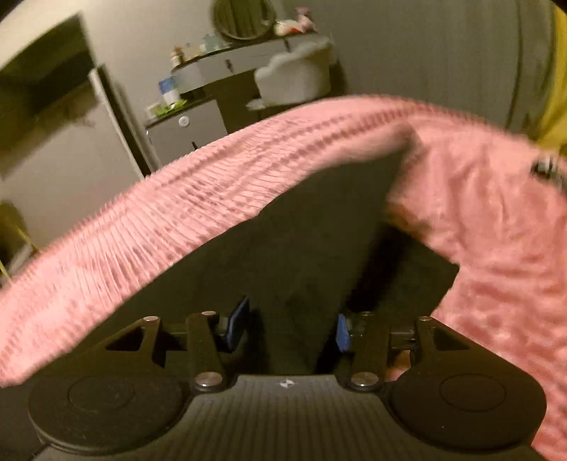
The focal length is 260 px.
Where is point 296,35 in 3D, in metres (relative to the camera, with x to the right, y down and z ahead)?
(0.059, -1.259, 1.284)

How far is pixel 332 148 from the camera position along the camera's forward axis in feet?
1.162

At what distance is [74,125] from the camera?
116.3cm

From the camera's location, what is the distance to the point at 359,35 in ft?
3.525

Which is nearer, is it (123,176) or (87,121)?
(87,121)

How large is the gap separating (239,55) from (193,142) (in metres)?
0.542

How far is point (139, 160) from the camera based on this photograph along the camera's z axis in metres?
1.291

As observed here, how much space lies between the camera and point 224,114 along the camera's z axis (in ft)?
4.328

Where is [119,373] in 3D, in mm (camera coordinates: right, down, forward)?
(-42, 34, 51)

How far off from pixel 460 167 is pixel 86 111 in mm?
1872

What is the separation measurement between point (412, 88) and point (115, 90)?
5.068 feet

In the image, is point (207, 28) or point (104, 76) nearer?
point (104, 76)

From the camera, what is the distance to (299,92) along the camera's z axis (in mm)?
1208

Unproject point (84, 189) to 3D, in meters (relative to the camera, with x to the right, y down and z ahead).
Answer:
(-1.360, -0.331, 1.378)

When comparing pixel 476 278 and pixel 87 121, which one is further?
pixel 87 121

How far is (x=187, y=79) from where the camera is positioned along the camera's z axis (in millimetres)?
1149

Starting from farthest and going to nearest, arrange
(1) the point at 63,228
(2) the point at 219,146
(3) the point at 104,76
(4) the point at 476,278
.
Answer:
(1) the point at 63,228
(3) the point at 104,76
(2) the point at 219,146
(4) the point at 476,278

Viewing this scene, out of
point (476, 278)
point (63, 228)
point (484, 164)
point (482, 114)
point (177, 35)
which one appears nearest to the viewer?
point (476, 278)

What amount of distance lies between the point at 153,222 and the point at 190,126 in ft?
3.587

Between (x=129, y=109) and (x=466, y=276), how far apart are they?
67.97 inches

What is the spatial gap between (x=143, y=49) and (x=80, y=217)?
119.0 cm

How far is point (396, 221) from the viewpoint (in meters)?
0.215

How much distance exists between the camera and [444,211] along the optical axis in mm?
208
